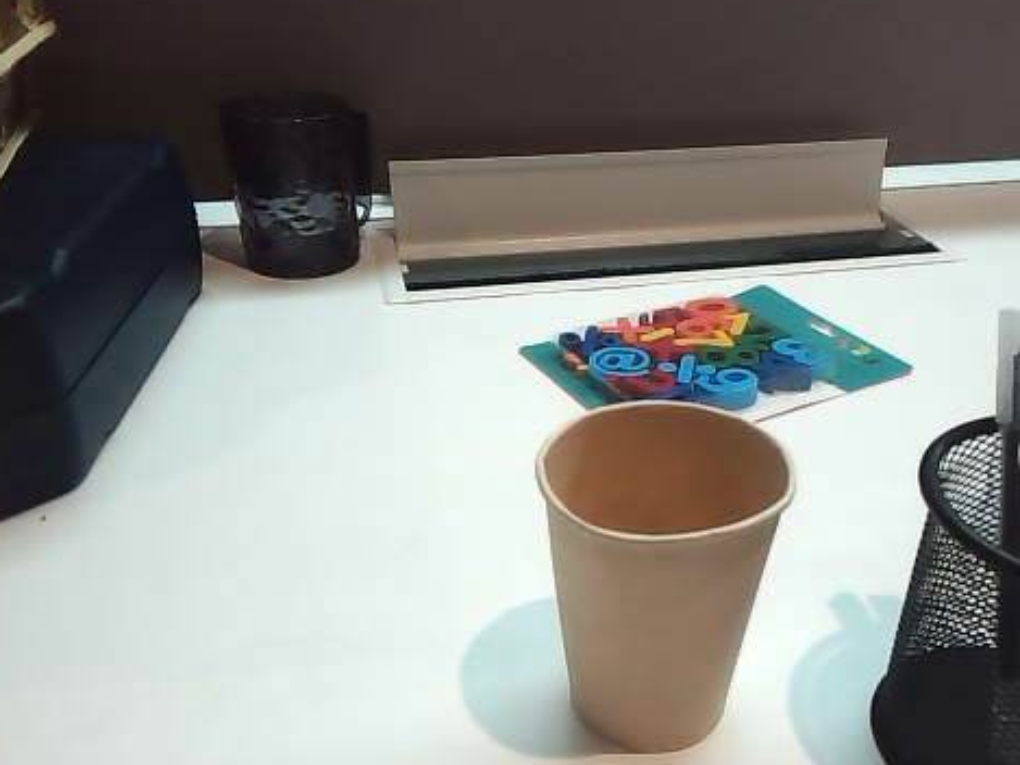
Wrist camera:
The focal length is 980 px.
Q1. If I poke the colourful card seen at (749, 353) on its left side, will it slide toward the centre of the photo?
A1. no

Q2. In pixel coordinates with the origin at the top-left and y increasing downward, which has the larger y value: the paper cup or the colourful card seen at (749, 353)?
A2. the paper cup

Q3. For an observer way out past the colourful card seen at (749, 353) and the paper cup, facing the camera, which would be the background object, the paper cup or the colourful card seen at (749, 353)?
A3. the paper cup

